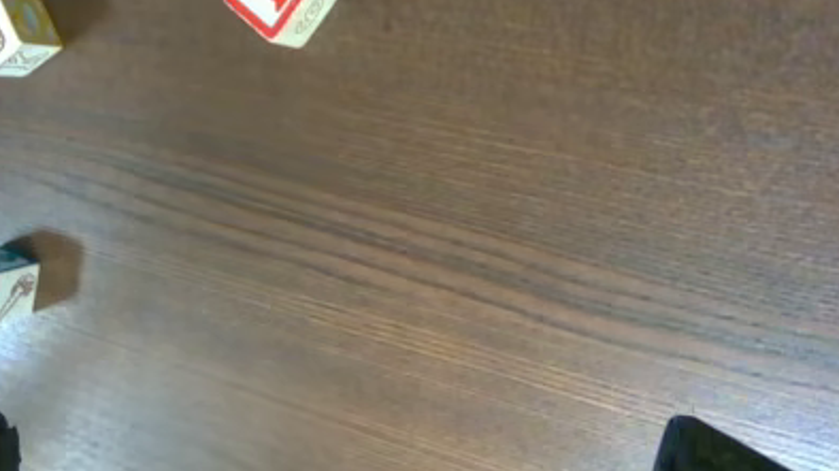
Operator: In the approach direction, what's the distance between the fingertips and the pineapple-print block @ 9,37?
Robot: ~0.255 metres.
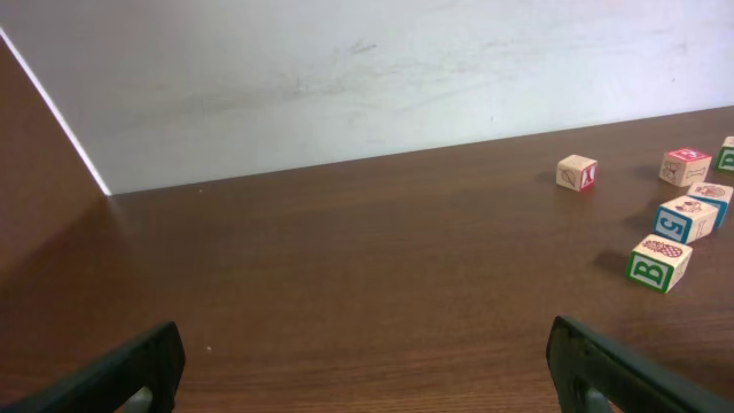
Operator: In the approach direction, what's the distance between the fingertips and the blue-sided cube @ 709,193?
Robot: ~0.244 metres.
